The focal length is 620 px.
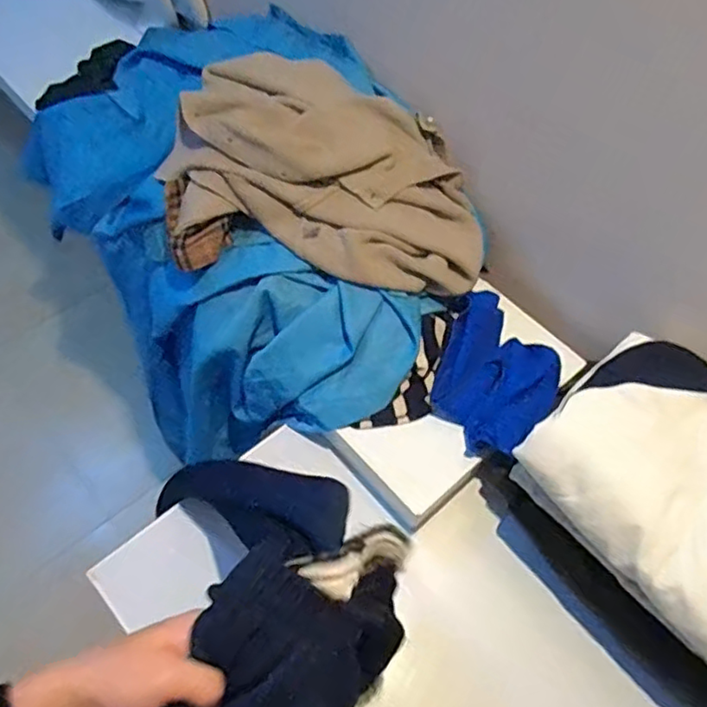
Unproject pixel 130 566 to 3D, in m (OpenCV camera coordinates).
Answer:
(-0.243, 0.232, 0.673)

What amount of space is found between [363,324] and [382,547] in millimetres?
272

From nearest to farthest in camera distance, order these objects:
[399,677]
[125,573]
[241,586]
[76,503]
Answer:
[241,586], [125,573], [399,677], [76,503]

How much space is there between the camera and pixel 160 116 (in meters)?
0.84

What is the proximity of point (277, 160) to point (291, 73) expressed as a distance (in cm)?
11.5

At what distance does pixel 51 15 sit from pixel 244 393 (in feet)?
5.27

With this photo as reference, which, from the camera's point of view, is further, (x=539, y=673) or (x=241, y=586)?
(x=539, y=673)

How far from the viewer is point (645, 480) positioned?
0.57 metres

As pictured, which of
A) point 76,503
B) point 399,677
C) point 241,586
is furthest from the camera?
point 76,503

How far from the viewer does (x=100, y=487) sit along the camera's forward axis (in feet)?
4.83

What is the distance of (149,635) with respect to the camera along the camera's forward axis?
38.1 centimetres

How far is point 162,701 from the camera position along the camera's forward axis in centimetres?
35.9

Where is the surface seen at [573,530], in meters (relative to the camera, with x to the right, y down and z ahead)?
(0.216, 0.173, 0.605)

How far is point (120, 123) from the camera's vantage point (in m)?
0.86

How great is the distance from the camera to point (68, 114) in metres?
0.91

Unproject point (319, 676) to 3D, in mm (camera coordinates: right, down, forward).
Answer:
(-21, 203, 388)

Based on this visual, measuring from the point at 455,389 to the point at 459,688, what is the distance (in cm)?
34.9

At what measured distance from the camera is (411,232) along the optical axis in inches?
28.86

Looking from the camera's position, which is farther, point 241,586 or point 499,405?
point 499,405

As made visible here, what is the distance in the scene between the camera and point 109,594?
0.66 m

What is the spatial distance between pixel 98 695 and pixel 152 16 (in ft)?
3.55

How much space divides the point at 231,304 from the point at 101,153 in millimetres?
342
